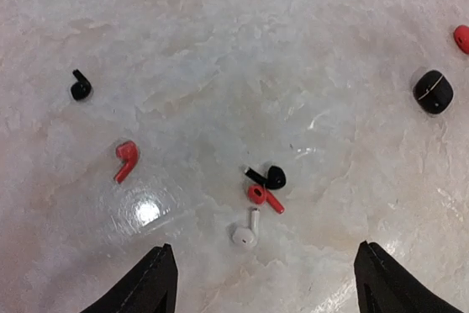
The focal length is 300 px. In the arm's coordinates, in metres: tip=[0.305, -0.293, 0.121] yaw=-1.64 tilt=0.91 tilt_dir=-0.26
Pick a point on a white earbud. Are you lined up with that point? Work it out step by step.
White earbud: at (245, 236)
Where the gripper would land, going straight down: (225, 251)
Gap right in the picture ≈ 0.013 m
Gap up in the picture ≈ 0.012 m
Picture right, in the arm's axes = (cos(yaw), sin(yaw)) = (cos(-1.64), sin(-1.64)) = (-0.069, -0.998)
Picture up, in the arm's axes = (-sin(yaw), cos(yaw)) = (0.998, -0.069)
Move = gap right × picture right + gap up × picture up = 0.013 × (-0.069, -0.998) + 0.012 × (0.998, -0.069) = (0.011, -0.014) m
Target = tip + move = (0.305, -0.293) + (0.011, -0.014) = (0.316, -0.307) m
Distance to move = √(0.011² + (-0.014)²) = 0.018 m
Lined up (within 0.02 m)? 0.018 < 0.02, so yes
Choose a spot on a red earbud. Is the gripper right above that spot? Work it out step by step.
Red earbud: at (127, 151)
Where the gripper would land, going straight down: (225, 251)
Gap right in the picture ≈ -0.075 m
Gap up in the picture ≈ 0.068 m
Picture right, in the arm's axes = (cos(yaw), sin(yaw)) = (cos(-1.64), sin(-1.64)) = (-0.069, -0.998)
Picture up, in the arm's axes = (-sin(yaw), cos(yaw)) = (0.998, -0.069)
Move = gap right × picture right + gap up × picture up = -0.075 × (-0.069, -0.998) + 0.068 × (0.998, -0.069) = (0.073, 0.070) m
Target = tip + move = (0.305, -0.293) + (0.073, 0.070) = (0.378, -0.223) m
Distance to move = √(0.073² + 0.070²) = 0.101 m
Lined up (within 0.02 m)? 0.101 ≥ 0.02, so no
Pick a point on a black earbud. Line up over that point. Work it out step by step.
Black earbud: at (81, 88)
Where the gripper would land, going straight down: (225, 251)
Gap right in the picture ≈ -0.124 m
Gap up in the picture ≈ 0.118 m
Picture right, in the arm's axes = (cos(yaw), sin(yaw)) = (cos(-1.64), sin(-1.64)) = (-0.069, -0.998)
Picture up, in the arm's axes = (-sin(yaw), cos(yaw)) = (0.998, -0.069)
Move = gap right × picture right + gap up × picture up = -0.124 × (-0.069, -0.998) + 0.118 × (0.998, -0.069) = (0.126, 0.116) m
Target = tip + move = (0.305, -0.293) + (0.126, 0.116) = (0.431, -0.177) m
Distance to move = √(0.126² + 0.116²) = 0.171 m
Already lined up (within 0.02 m)? 0.171 ≥ 0.02, so no
